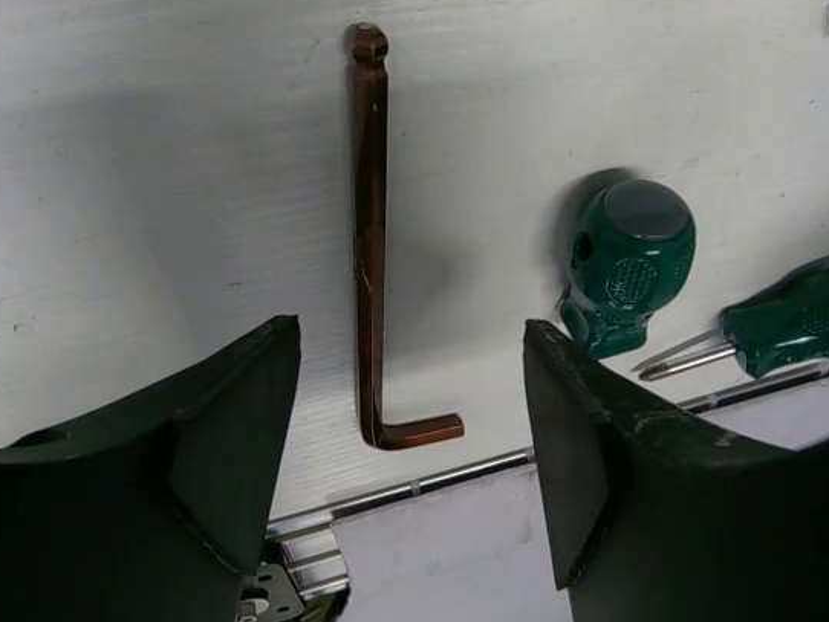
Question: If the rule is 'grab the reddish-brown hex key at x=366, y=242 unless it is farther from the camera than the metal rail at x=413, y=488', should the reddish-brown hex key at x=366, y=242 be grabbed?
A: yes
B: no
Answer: A

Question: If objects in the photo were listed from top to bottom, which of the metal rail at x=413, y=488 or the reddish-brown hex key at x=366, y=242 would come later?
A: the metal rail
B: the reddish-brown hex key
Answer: A

